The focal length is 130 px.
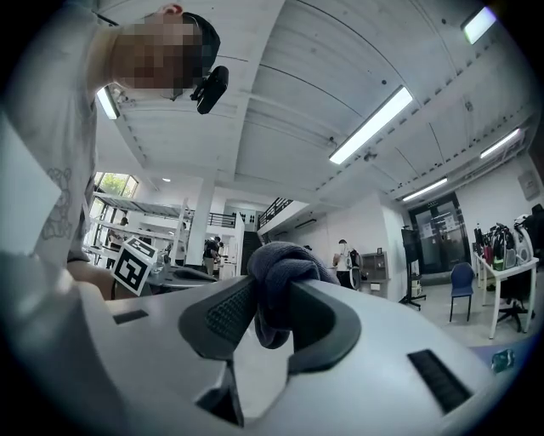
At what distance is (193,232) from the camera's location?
6.278ft

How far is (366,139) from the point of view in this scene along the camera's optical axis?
1.110 meters

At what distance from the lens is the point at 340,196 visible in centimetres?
319.5

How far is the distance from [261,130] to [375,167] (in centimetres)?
222.8

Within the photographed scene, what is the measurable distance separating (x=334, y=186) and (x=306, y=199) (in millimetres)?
716

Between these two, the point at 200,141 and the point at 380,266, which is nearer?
the point at 200,141

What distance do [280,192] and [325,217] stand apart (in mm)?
2313

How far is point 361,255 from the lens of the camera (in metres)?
2.745

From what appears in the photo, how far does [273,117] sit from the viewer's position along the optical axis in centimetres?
138.3

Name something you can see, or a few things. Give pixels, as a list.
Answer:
- cloth (284,256)

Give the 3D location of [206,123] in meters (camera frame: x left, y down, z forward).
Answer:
(0.920, -1.257, 1.428)

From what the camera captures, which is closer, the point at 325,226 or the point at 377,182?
the point at 377,182

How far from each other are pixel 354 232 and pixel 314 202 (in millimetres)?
1429

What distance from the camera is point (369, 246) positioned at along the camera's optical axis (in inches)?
104.22

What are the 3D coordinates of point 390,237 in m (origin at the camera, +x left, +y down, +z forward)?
(-2.664, 0.513, 2.326)

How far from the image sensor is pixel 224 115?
53.34 inches

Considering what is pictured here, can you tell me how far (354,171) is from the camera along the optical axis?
6.588 feet

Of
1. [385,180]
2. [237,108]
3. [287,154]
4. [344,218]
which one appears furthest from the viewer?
[344,218]
